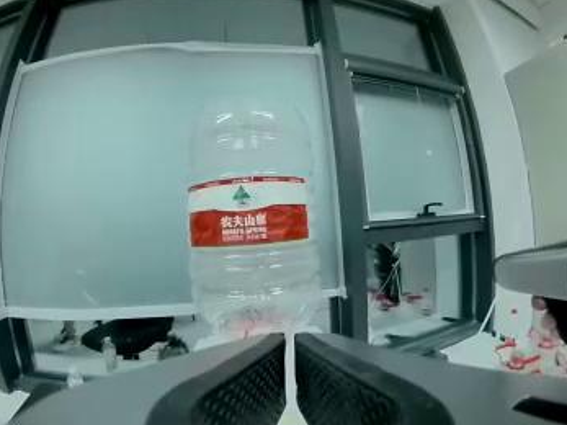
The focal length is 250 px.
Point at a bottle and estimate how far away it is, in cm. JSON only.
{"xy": [252, 229], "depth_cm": 35.1}
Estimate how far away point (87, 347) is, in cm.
120.6
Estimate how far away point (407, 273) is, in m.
1.591
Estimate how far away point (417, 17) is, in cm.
134.8
